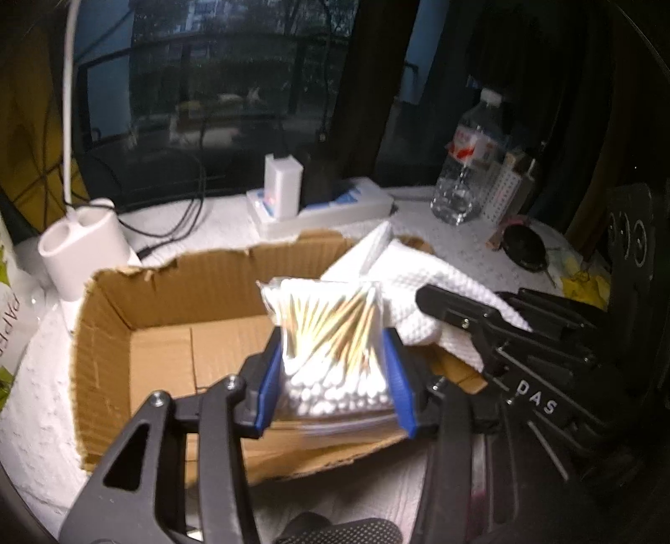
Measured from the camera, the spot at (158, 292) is 6 inches away.
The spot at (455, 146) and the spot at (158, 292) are 16 inches apart.
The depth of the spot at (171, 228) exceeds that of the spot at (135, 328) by 4 inches.
